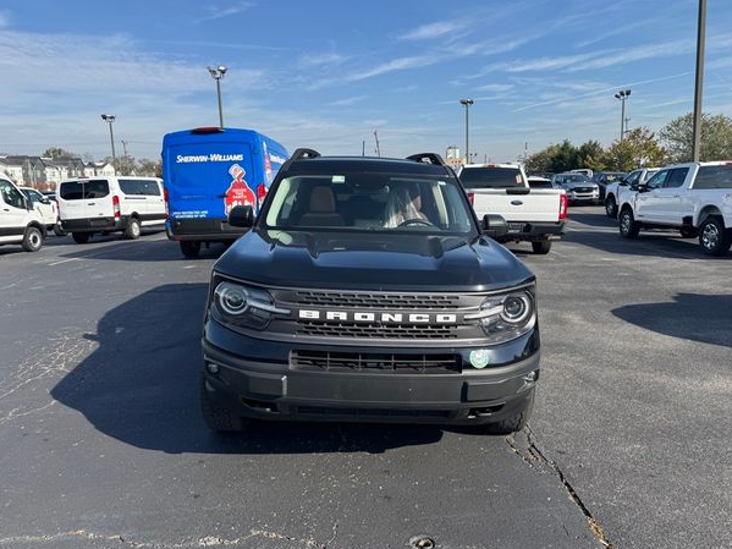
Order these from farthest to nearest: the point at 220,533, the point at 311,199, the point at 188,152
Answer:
the point at 188,152 > the point at 311,199 > the point at 220,533

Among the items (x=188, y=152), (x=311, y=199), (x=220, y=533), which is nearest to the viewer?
(x=220, y=533)

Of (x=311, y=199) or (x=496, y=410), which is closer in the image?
(x=496, y=410)

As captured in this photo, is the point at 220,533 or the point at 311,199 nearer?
the point at 220,533

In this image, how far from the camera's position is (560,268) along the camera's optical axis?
10.7 m

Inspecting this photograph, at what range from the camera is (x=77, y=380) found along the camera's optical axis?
473 cm

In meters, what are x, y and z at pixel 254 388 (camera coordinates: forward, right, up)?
(2.91, -0.58, -0.59)

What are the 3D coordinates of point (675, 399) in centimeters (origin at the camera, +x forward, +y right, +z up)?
(436, 237, -96)

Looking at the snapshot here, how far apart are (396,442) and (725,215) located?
10.9 meters

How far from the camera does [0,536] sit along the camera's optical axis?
2654mm

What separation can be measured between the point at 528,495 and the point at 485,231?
224cm

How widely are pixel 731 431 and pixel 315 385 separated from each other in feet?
9.48

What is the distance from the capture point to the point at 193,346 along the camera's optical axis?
5.61 m

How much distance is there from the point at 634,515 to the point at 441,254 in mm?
1704

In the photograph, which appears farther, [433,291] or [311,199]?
[311,199]

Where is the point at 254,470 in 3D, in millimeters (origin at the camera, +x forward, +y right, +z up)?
(3251, -642, -1127)

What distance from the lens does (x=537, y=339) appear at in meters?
3.19

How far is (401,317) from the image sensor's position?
9.53 ft

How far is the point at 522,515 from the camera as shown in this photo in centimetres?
285

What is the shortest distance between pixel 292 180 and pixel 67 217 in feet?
49.1

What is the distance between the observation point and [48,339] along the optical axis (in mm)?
6072

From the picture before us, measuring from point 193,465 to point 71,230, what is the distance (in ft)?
52.3

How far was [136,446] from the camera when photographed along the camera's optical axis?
354cm
